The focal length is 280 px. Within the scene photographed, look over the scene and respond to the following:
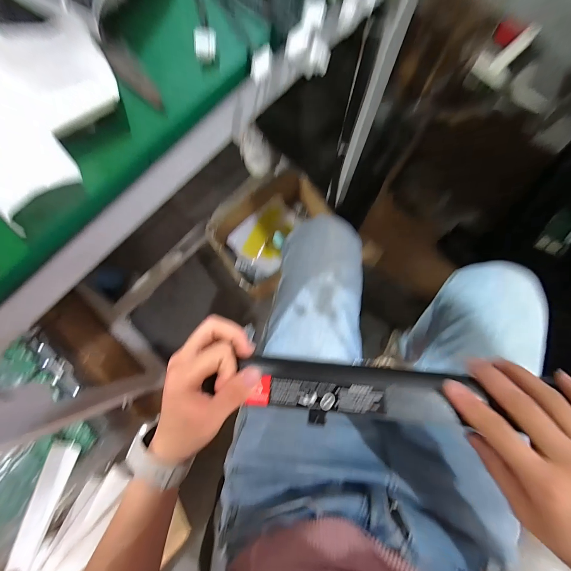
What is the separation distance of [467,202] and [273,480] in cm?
95.8

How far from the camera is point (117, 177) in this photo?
205mm

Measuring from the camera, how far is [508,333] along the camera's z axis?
1.213ft

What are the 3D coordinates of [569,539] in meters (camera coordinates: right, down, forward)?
(0.183, 0.163, 0.182)

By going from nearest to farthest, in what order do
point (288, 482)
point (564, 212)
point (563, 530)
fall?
point (563, 530)
point (288, 482)
point (564, 212)

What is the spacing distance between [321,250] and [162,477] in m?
0.309

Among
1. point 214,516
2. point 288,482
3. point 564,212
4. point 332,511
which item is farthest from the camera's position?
point 564,212

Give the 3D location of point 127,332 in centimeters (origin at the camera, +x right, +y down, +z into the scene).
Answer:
(-52.1, 15.4, 92.9)

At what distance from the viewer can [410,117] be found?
3.023 feet

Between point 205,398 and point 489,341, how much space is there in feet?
1.200

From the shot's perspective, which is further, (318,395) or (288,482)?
(288,482)

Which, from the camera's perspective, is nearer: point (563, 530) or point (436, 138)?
point (563, 530)

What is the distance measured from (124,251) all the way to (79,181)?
100.0cm

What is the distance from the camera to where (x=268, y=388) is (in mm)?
243

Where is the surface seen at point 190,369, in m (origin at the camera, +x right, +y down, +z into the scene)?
(-0.076, 0.067, 0.226)

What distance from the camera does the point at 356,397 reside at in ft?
0.775

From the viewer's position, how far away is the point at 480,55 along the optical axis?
0.913 m

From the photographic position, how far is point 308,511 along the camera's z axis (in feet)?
0.960

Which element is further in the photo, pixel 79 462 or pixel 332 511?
pixel 79 462

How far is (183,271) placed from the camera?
99.0 cm

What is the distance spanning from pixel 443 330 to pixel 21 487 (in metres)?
0.933

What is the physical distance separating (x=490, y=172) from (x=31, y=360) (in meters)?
1.325

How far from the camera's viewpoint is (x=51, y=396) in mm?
626
